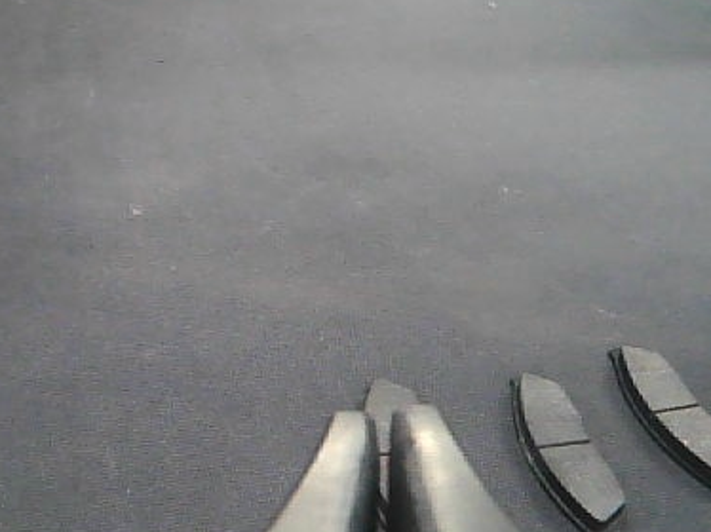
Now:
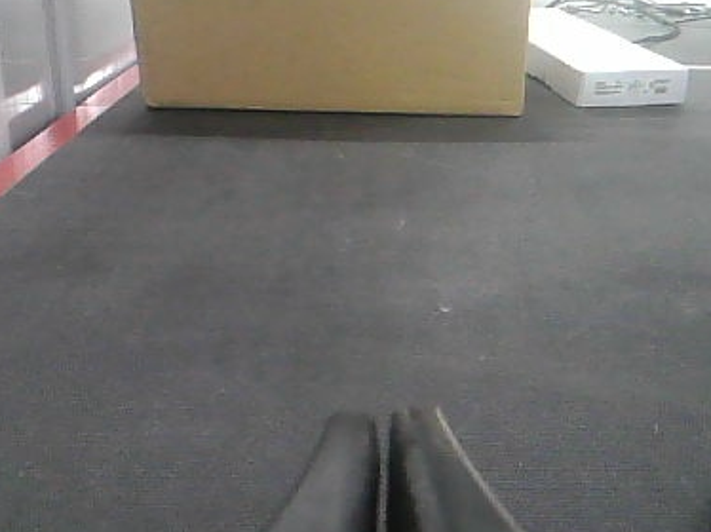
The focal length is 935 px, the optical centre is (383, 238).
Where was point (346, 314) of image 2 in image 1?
[35, 220]
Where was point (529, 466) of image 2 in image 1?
[212, 385]
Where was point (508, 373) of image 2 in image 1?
[196, 283]
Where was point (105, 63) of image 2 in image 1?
out of view
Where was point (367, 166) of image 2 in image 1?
[50, 16]
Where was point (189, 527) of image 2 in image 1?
out of view
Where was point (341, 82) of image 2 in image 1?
out of view
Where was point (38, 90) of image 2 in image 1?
out of view
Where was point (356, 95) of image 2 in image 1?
out of view
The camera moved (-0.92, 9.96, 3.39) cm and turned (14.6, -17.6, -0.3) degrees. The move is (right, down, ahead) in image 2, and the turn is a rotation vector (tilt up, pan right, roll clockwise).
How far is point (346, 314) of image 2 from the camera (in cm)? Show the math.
Match in image 1: (35, 220)
Lens distortion: small
Without the rotation = (35, 220) rotated by (-14.6, 17.6, 0.3) degrees = (333, 457)
Shift in y = 457 - 314 = 143 px
Pixels from centre = 457 - 238 = 219 px
Depth = (focal length * move down - pixels from centre * move ahead) / shift = (935 * 9.96 - 219 * 3.39) / 143 = (9312.6 - 742.41) / 143 = 8570.19 / 143 = 59.9 cm
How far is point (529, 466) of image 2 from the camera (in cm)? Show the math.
Match in image 1: (212, 385)
Lens distortion: small
Without the rotation = (212, 385) rotated by (-14.6, 17.6, 0.3) degrees = (500, 644)
Shift in y = 644 - 466 = 178 px
Pixels from centre = 644 - 238 = 406 px
Depth = (focal length * move down - pixels from centre * move ahead) / shift = (935 * 9.96 - 406 * 3.39) / 178 = (9312.6 - 1376.34) / 178 = 7936.26 / 178 = 44.6 cm
